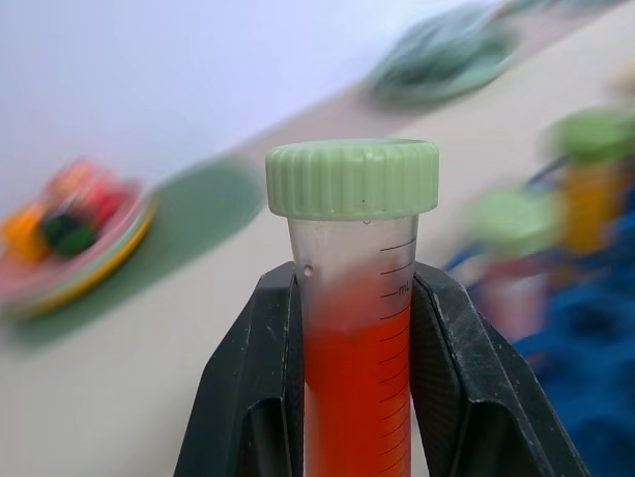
Tell me how far into the scene pixel [413, 94] sits, measured from the camera.
=> 0.524 meters
Depth reading at pixel [584, 244]?
=> 0.227 meters
Pixel [288, 360] and pixel [402, 466]: which is further from the camera?
=> Pixel [402, 466]
Pixel [427, 353] vs pixel [548, 216]: is the first one farther from the camera?
=> Nope
From where this photo was taken, how far away is pixel [614, 241]?
=> 0.232 meters
